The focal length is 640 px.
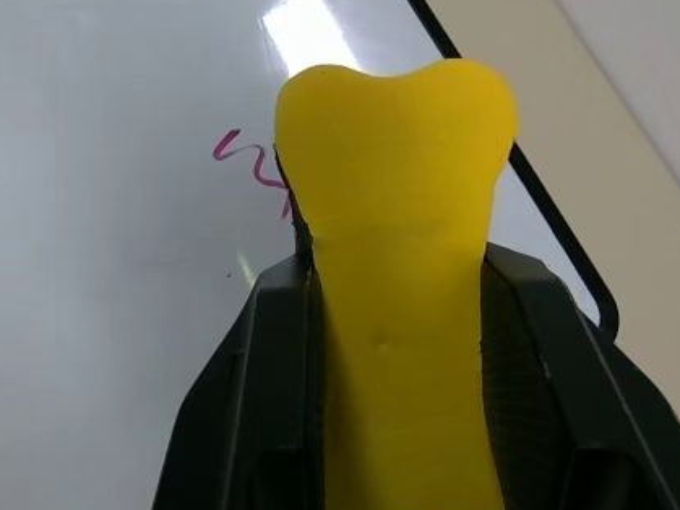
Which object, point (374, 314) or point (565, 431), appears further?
point (374, 314)

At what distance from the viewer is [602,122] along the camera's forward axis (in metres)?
0.243

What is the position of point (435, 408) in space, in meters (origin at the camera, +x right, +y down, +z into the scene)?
(0.013, 0.021, 0.089)

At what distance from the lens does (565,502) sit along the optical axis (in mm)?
65

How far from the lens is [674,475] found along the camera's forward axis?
0.203ft

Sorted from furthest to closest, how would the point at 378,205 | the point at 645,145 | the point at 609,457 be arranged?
the point at 645,145, the point at 378,205, the point at 609,457

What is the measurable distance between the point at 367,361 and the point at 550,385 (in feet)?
0.093

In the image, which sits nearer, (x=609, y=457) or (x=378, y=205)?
(x=609, y=457)

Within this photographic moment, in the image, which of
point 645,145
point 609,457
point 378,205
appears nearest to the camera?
point 609,457

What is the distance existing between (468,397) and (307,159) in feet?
0.130

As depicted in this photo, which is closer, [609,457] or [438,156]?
[609,457]

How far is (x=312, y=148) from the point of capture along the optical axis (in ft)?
0.297

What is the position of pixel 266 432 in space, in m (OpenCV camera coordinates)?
(-0.007, 0.017, 0.064)

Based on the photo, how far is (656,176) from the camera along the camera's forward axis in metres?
0.242

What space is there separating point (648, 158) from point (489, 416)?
0.633ft

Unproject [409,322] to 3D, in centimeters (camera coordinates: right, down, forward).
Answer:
(0.9, 0.9, 8.8)

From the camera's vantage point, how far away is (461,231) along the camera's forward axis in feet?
0.292

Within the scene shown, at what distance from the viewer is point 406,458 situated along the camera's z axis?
0.090m

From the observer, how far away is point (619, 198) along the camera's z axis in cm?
23.9

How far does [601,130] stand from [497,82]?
167 millimetres

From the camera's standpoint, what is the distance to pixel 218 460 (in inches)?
2.47

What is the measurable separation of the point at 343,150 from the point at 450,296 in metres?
0.025

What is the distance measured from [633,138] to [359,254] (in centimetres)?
19.6
